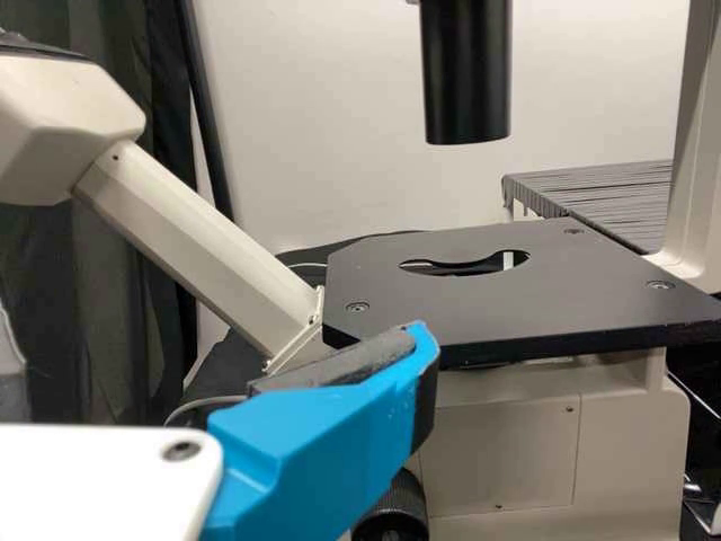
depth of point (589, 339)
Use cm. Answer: The depth is 20.7 centimetres.
